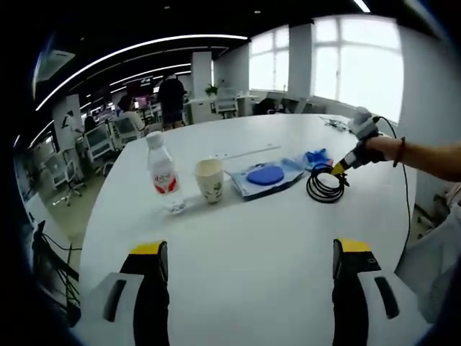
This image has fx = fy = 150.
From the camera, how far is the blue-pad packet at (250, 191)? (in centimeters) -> 36.0 centimeters
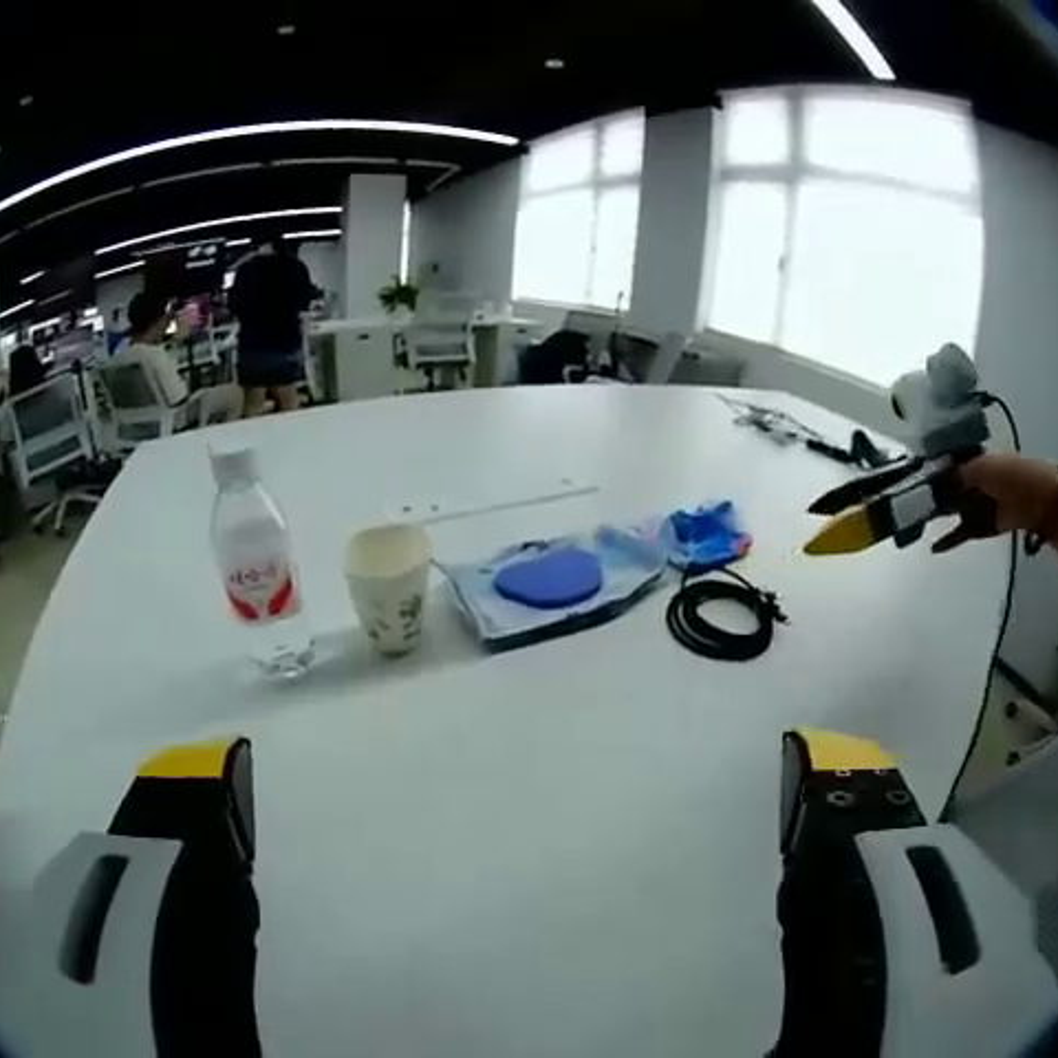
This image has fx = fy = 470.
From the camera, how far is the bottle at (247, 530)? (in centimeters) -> 25.4 centimeters
